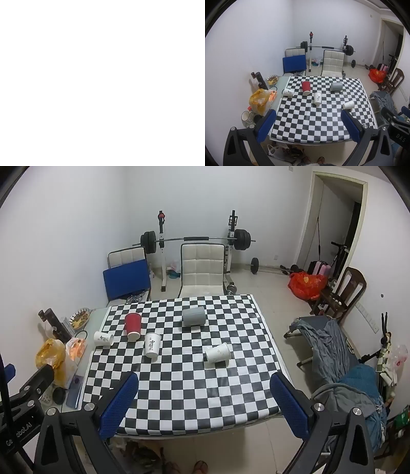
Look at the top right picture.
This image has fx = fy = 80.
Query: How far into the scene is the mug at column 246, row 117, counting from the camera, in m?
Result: Maybe 0.480 meters.
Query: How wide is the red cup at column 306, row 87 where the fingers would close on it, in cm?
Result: Just about 7.7 centimeters.
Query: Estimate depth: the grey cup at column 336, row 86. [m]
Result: The camera is 0.708 meters from the grey cup at column 336, row 86.
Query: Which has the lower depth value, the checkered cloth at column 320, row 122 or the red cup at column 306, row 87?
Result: The checkered cloth, by the look of it.
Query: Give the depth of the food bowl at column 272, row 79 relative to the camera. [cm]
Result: Roughly 88.4 centimeters from the viewpoint.
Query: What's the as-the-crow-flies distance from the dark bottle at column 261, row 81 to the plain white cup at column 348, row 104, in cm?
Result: Roughly 77.7 centimeters in a straight line.
